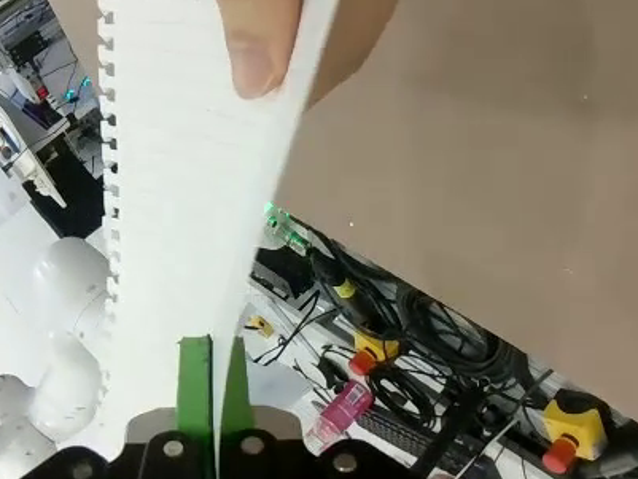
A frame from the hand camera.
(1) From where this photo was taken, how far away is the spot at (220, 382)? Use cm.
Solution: 12.3 cm
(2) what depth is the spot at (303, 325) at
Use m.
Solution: 1.152 m
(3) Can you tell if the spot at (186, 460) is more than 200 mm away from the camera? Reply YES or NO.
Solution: NO
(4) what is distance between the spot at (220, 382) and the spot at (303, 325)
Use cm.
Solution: 103.8 cm
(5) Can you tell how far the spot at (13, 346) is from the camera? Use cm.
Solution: 250.1 cm
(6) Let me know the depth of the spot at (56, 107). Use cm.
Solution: 278.6 cm
